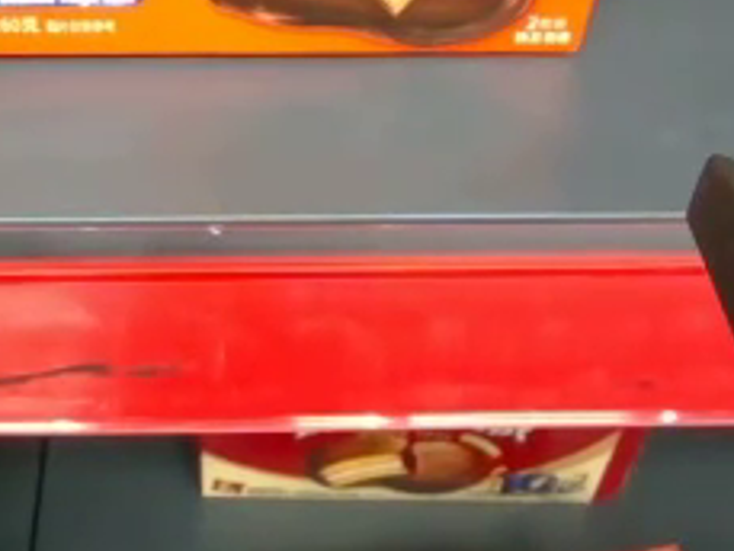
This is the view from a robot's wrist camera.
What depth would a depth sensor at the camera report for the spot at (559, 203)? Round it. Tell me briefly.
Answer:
Roughly 28 centimetres from the viewpoint.
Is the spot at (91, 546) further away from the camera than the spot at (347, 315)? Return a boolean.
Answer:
true
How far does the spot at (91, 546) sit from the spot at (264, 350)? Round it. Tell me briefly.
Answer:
That's roughly 42 centimetres.
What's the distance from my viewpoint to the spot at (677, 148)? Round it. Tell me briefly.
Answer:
It's about 30 centimetres away.
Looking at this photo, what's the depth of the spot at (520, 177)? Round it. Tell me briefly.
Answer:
Roughly 28 centimetres from the viewpoint.
